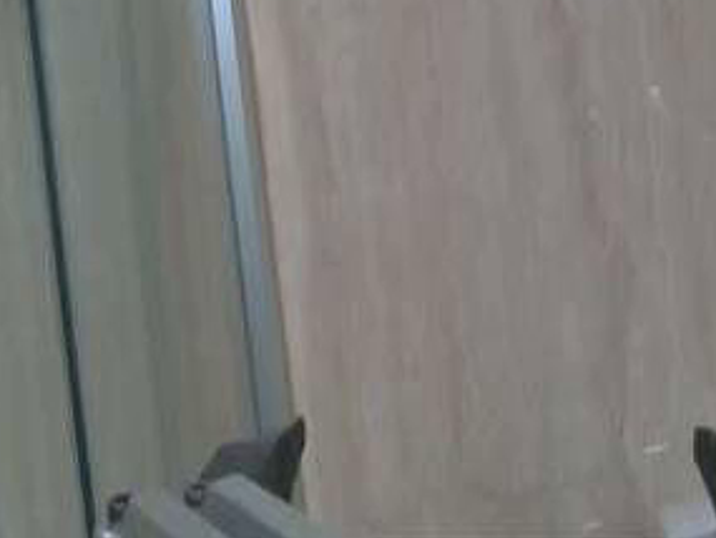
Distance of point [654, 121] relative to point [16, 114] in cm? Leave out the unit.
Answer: 63.3
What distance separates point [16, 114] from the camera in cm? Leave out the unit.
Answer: 54.8
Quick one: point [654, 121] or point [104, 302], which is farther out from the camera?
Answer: point [654, 121]
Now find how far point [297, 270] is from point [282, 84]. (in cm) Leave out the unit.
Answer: 16.0
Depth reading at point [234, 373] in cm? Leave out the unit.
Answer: 89.7
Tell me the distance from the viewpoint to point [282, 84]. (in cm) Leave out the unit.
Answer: 94.2
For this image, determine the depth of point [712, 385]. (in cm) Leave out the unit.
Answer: 85.9
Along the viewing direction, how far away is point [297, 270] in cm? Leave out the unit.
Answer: 94.2
